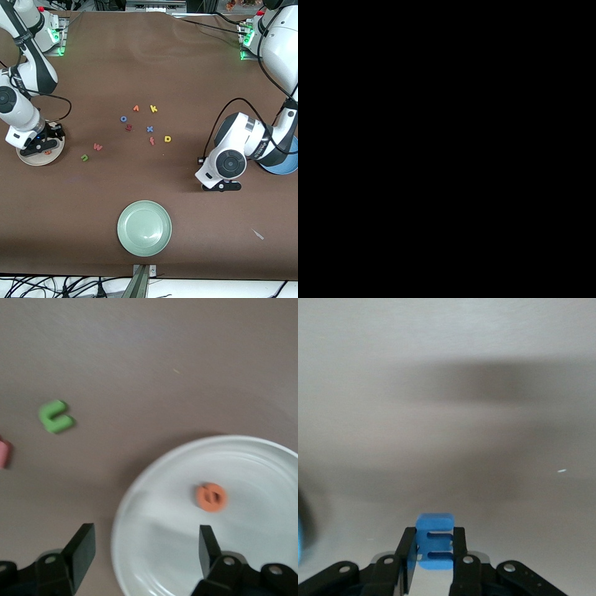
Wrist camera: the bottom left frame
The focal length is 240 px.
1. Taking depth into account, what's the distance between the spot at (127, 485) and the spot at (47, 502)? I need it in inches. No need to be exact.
3 in or so.
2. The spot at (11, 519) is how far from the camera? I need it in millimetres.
The depth is 240 mm.
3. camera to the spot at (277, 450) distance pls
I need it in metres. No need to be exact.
That's 0.19 m.
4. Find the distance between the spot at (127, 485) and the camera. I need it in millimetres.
About 225 mm.
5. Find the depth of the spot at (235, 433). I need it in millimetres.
Around 211 mm.
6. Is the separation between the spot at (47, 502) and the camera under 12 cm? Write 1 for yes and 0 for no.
0
